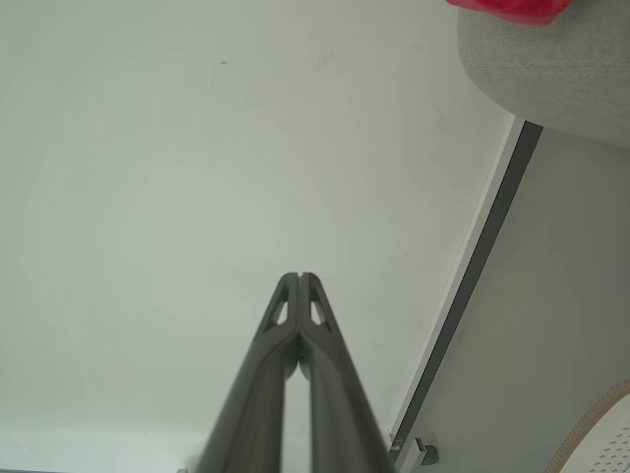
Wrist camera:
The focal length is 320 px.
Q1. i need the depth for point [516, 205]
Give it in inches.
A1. 27

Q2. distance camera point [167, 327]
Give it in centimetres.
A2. 74

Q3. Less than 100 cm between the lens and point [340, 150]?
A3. Yes

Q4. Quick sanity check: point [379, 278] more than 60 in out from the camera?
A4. No

